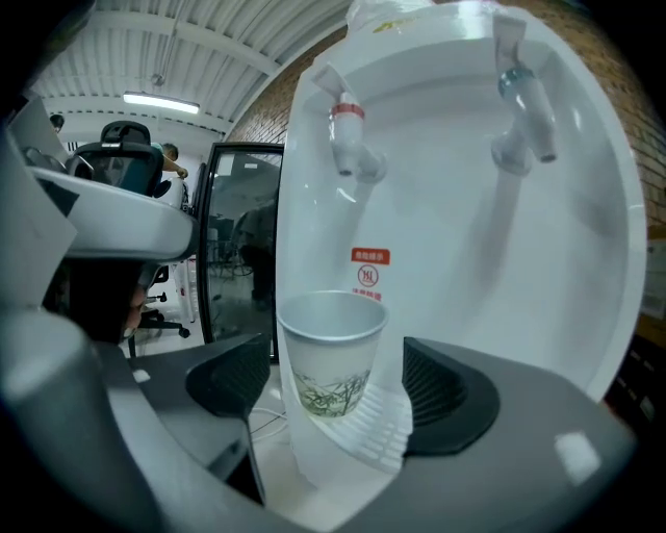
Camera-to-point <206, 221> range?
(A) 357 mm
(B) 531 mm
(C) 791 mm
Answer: (B)
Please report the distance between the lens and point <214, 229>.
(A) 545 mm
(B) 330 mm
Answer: (A)
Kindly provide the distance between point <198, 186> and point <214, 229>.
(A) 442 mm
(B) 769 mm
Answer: (B)
